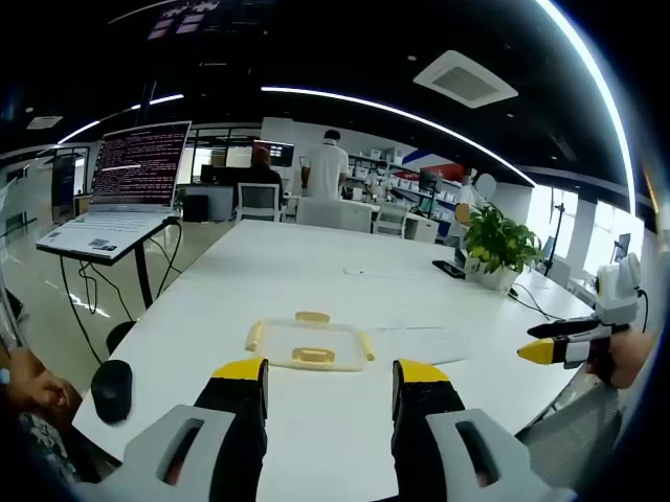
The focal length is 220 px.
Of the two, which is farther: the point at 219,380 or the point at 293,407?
the point at 293,407

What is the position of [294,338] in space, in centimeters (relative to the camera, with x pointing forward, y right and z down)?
(35.6, -6.2, 13.4)

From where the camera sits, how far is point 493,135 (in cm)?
330.3

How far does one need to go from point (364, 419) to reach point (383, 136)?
6382 millimetres

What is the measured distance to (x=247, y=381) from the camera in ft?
0.259

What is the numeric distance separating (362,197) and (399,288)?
497.1 cm

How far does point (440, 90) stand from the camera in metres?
2.037

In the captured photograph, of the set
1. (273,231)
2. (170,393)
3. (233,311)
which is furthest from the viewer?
(273,231)

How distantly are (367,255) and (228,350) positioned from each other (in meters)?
0.660

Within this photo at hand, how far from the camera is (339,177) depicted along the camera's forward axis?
2633 millimetres

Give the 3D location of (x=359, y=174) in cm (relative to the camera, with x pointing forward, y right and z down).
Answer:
(545.0, 73.2, -221.8)

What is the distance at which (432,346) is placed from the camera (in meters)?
0.378

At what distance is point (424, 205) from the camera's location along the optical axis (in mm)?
4270

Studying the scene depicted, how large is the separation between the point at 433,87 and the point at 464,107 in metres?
1.466

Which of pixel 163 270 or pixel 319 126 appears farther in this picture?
pixel 319 126

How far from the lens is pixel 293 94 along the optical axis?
3.918 m

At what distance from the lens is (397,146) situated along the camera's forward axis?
5.425m

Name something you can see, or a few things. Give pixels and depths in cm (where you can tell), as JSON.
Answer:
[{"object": "clear plastic container", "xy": [309, 343]}, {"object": "laptop", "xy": [126, 194]}, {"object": "white table", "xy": [314, 272], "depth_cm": 63.0}, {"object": "black mouse", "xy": [112, 389]}, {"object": "potted plant", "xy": [500, 243], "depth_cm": 67.1}, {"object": "flat translucent sheet", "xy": [424, 343], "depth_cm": 38.7}]
